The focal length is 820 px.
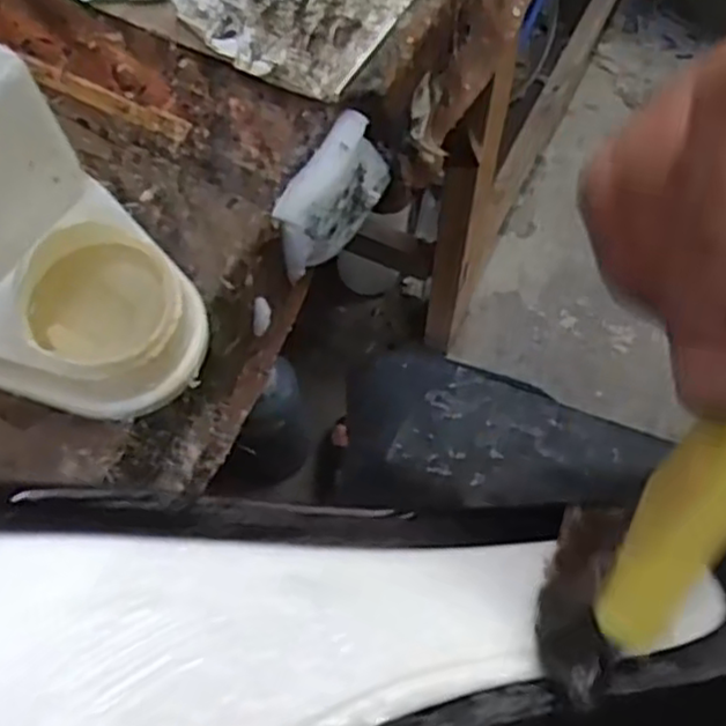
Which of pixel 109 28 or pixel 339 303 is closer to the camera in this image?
pixel 109 28

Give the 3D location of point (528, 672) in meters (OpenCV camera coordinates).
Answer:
(0.023, 0.042, 0.110)

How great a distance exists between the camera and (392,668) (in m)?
0.104

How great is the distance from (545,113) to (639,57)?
0.936 ft

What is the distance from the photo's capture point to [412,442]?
1.903 feet

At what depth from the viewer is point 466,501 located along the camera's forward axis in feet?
1.670

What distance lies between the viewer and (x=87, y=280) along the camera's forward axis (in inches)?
15.56

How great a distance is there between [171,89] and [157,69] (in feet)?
0.059

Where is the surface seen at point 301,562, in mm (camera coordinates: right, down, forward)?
(-8, 27, 112)

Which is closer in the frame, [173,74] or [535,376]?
[173,74]

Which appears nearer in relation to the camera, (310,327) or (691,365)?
(691,365)

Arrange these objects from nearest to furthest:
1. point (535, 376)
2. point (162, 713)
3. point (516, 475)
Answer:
1. point (162, 713)
2. point (516, 475)
3. point (535, 376)

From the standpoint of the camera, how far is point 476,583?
12.0 cm

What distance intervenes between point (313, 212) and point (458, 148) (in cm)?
36.1

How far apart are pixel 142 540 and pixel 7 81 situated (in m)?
0.279

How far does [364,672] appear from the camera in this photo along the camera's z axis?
10.3 cm

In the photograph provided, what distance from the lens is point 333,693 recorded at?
99 mm

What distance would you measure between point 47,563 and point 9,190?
11.62 inches

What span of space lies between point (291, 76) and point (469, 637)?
1.323ft

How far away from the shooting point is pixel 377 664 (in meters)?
0.104

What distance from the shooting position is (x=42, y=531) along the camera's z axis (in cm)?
10.2

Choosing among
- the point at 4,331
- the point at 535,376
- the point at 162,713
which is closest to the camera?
the point at 162,713

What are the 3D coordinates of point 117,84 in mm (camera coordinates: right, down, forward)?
(-137, -155, 470)
